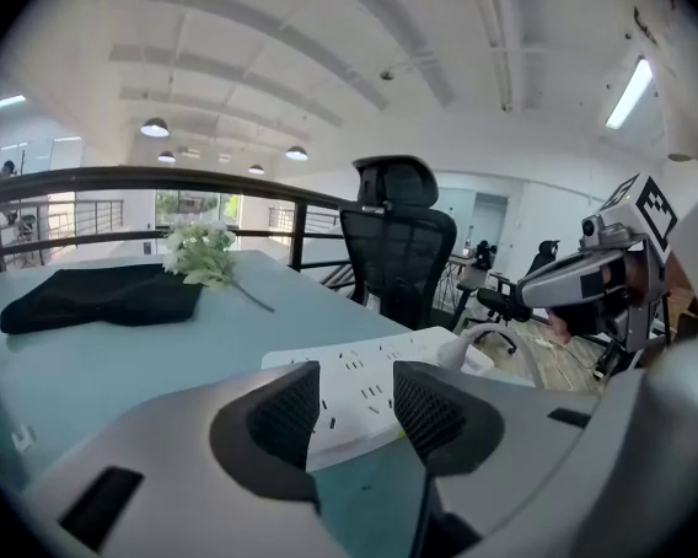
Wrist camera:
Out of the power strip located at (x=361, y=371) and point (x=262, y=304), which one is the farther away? Point (x=262, y=304) is the farther one.
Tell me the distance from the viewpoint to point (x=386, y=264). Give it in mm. 728 mm from the camera.
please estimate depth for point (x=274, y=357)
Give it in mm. Roughly 144 mm.
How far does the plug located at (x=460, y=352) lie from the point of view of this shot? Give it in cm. The plug located at (x=460, y=352) sits about 14.4 cm away.
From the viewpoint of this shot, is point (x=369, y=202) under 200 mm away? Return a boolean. false
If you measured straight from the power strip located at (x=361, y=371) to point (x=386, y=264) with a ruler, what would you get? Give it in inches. I'd say 24.3 in.
